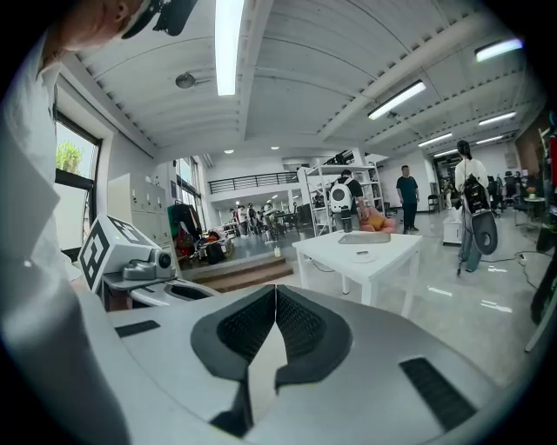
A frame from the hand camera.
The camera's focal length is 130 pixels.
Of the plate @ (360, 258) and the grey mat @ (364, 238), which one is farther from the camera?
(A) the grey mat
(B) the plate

(A) the grey mat

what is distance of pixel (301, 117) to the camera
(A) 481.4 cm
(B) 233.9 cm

(B) 233.9 cm

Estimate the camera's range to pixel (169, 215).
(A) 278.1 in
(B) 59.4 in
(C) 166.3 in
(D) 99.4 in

(D) 99.4 in

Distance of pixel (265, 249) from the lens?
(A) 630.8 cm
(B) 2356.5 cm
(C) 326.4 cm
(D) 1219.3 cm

(C) 326.4 cm

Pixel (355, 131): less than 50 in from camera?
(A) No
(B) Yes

(A) No

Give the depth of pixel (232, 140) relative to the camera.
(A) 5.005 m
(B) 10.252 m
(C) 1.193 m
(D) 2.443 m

(D) 2.443 m

